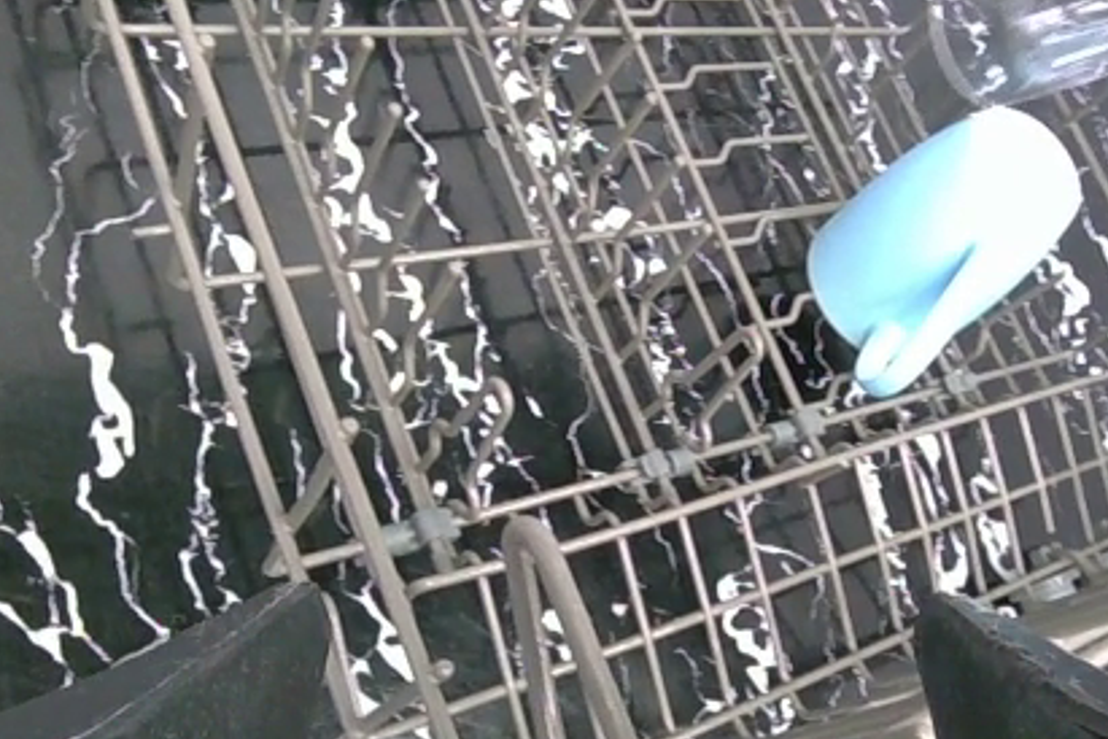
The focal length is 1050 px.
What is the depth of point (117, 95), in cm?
42.8
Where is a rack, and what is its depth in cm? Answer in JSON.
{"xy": [713, 675], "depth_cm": 45.6}
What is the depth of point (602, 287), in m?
0.494
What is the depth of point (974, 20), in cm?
44.1
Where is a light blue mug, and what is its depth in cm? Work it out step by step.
Position in the image: (963, 217)
Edge pixels: (840, 330), (1050, 133)
Apparent size = √((1050 - 840)² + (330 - 133)²) = 288 px
Actual size ≈ 12.1 cm
Depth = focal length × actual size / apparent size = 1050 × 12.1 / 288 = 44.1 cm
